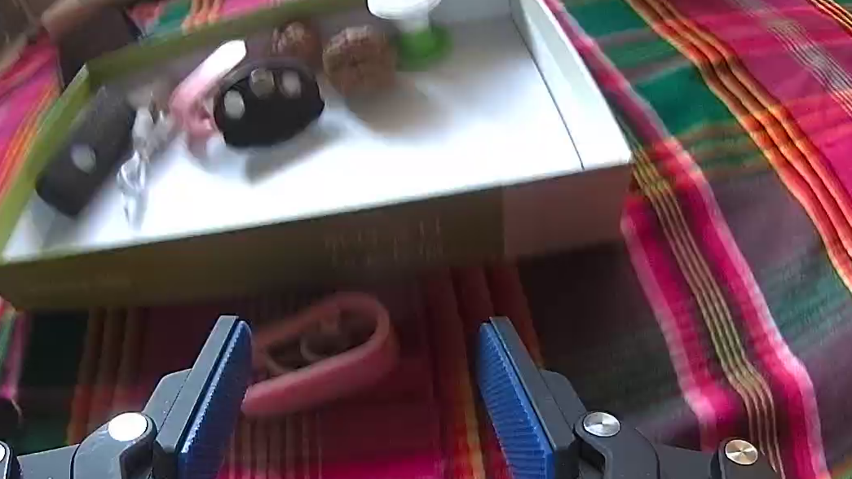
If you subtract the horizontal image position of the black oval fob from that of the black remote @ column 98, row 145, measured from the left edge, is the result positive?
No.
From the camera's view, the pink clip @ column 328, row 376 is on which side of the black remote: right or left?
Right.
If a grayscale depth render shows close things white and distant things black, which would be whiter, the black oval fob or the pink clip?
The pink clip.
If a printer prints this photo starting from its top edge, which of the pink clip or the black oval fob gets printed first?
The black oval fob.
